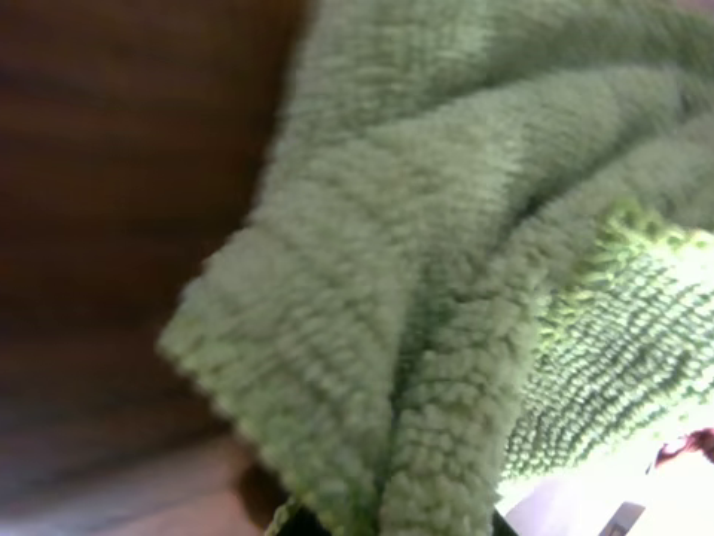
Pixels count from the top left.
Query: How far is the surface at [519, 362] from where the picture was taken, in mm? Leave out the unit.
Result: 77
Query: How far off is the surface at [21, 444] from whoever took this picture, in mm? Leave out the unit.
Result: 64
Query: Please tell me the depth of the surface at [316, 425] as seen from the camera. Measure in mm. Leave out the unit.
Result: 68
Query: How far from the camera would you say the surface at [374, 335] is, in mm? Leave out the unit.
Result: 71
